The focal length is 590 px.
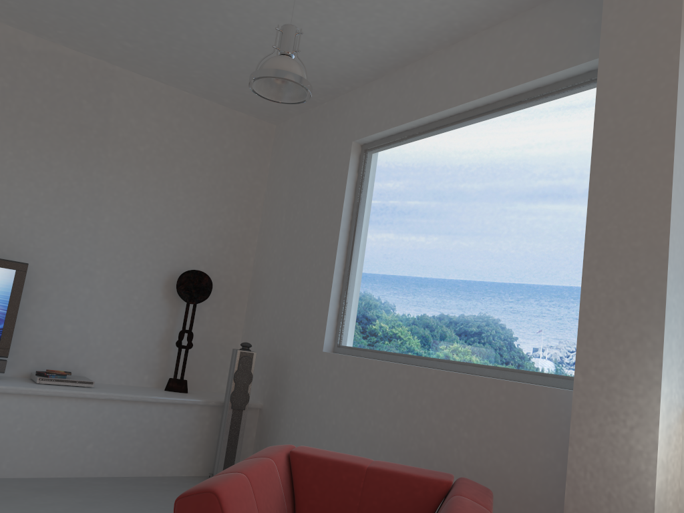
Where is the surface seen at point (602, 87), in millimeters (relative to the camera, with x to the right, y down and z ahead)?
(1302, -842, 2956)

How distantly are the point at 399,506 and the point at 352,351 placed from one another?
82.3 inches

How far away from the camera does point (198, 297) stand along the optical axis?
5.53m

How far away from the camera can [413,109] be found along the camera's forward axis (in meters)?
4.50

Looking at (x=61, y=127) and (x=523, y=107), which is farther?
(x=61, y=127)

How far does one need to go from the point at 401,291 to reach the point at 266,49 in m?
2.20

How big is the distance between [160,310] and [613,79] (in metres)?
4.27

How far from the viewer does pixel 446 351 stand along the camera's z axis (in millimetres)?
3899

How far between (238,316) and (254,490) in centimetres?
369

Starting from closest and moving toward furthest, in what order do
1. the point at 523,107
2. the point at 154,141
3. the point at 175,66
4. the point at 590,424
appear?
the point at 590,424 → the point at 523,107 → the point at 175,66 → the point at 154,141

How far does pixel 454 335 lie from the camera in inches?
152

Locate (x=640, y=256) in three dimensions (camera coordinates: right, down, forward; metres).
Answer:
(1.32, 0.00, 2.62)

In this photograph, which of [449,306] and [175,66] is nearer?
[449,306]

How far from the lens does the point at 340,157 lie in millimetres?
5194

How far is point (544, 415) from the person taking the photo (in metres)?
3.08

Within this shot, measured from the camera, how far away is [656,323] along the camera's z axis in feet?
8.24

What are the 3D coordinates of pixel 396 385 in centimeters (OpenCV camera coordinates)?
(37, 88, 403)

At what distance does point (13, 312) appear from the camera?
465 cm

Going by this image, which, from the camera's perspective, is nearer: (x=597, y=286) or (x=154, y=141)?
(x=597, y=286)

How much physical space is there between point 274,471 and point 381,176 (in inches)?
110

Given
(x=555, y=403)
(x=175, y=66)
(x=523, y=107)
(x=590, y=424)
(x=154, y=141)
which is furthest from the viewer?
(x=154, y=141)

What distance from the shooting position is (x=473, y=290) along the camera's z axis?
3.81m

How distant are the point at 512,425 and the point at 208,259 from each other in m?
3.59
